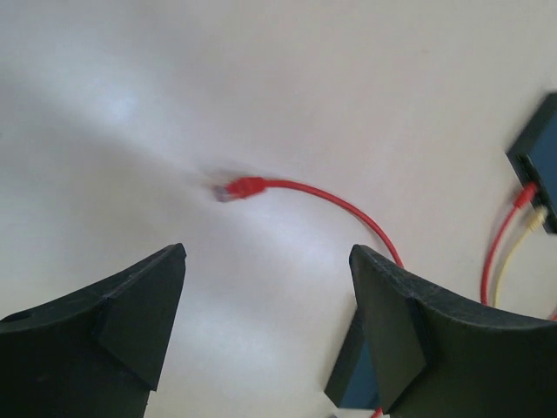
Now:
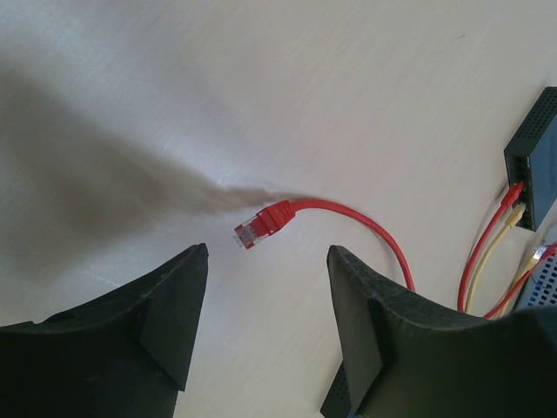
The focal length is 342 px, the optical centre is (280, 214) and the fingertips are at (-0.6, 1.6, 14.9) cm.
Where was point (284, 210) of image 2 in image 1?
[255, 182]
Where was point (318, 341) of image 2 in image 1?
[310, 319]
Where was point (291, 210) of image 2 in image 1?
[262, 184]
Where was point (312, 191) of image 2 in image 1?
[285, 174]
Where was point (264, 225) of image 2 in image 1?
[235, 188]
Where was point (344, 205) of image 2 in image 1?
[321, 190]
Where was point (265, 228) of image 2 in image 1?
[236, 189]
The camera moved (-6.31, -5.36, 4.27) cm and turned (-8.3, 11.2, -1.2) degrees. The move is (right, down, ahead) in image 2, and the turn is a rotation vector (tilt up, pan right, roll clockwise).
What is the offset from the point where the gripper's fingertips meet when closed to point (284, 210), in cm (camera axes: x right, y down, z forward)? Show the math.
Match in image 1: (255, 182)
Lens distortion: small
With the camera's turn undone = (255, 182) rotated by (8.3, -11.2, 1.2) degrees = (186, 128)
Disparity in x = 186 − 284 = -98 px
Pixels from centre = 186 − 280 = -94 px
Depth = (focal length × move right − pixels from centre × move ahead) / disparity = (342 × (-6.31) − (-94) × 4.27) / (-98) = (-2158.02 − (-401.38)) / (-98) = -1756.64 / (-98) = 17.9 cm
Right of the camera = (x − centre x) × depth / focal length = (284 − 280) × 17.9 / 342 = 0.2 cm
Down from the camera = (y − centre y) × depth / focal length = (210 − 214) × 17.9 / 342 = -0.2 cm
From the fingertips = (right, down, depth) − fingertips = (0.2, -0.2, 17.9) − (-0.6, 1.6, 14.9) = (0.8, -1.8, 3.0) cm
Between the fingers? no
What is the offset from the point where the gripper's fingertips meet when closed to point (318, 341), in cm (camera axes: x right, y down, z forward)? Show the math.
Match in image 1: (310, 319)
Lens distortion: small
With the camera's turn undone = (310, 319) rotated by (8.3, -11.2, 1.2) degrees = (241, 267)
Disparity in x = 241 − 318 = -77 px
Pixels from centre = 241 − 280 = -39 px
Depth = (focal length × move right − pixels from centre × move ahead) / disparity = (342 × (-6.31) − (-39) × 4.27) / (-77) = (-2158.02 − (-166.53)) / (-77) = -1991.49 / (-77) = 25.9 cm
Right of the camera = (x − centre x) × depth / focal length = (318 − 280) × 25.9 / 342 = 2.9 cm
Down from the camera = (y − centre y) × depth / focal length = (341 − 214) × 25.9 / 342 = 9.6 cm
From the fingertips = (right, down, depth) − fingertips = (2.9, 9.6, 25.9) − (-0.6, 1.6, 14.9) = (3.5, 8.0, 11.0) cm
Between the fingers? no
